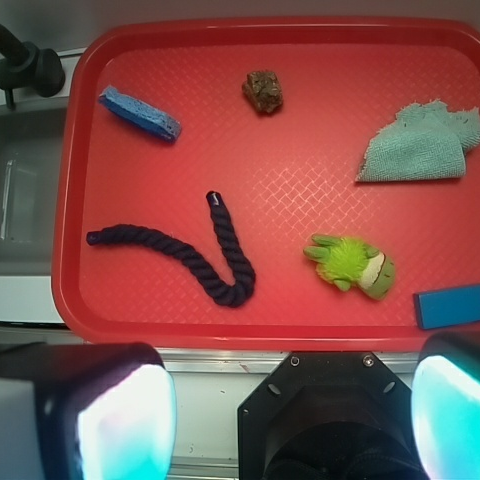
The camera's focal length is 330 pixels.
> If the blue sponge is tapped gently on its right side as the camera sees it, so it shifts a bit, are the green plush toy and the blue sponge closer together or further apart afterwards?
further apart
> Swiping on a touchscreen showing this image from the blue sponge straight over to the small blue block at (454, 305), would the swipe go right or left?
right
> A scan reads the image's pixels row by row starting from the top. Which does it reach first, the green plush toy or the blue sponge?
the blue sponge
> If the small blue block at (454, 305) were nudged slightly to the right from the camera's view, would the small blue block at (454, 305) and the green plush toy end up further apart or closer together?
further apart
